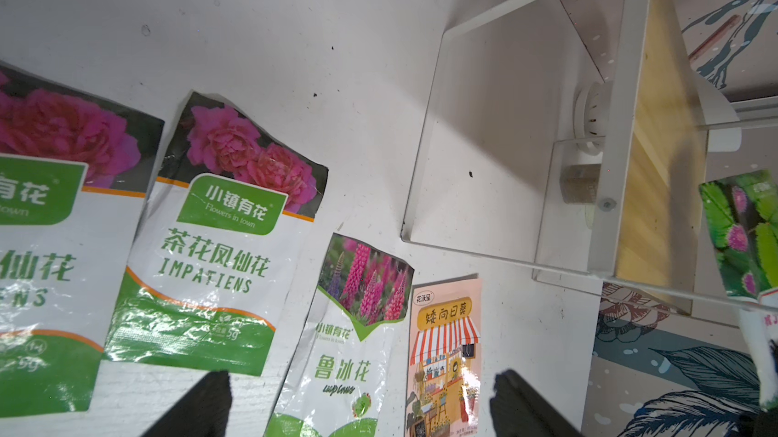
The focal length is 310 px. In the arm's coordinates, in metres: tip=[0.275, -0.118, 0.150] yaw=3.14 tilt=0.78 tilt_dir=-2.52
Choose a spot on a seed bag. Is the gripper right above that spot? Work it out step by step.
Seed bag: at (236, 195)
Where the gripper would land: (232, 284)
Gap right in the image ≈ 0.003 m
Gap up in the image ≈ 0.053 m
Image right, in the arm's axes = (cos(yaw), sin(yaw)) = (cos(3.14), sin(3.14)) = (-1.000, 0.002)
Image up, in the arm's axes = (-sin(yaw), cos(yaw)) = (-0.002, -1.000)
Move = gap right × image right + gap up × image up = 0.003 × (-1.000, 0.002) + 0.053 × (-0.002, -1.000) = (-0.003, -0.053) m
Goal = tip + move = (0.275, -0.118) + (-0.003, -0.053) = (0.272, -0.171) m
Distance to move = √((-0.003)² + (-0.053)²) = 0.053 m
Lined up (within 0.02 m)? 0.053 ≥ 0.02, so no
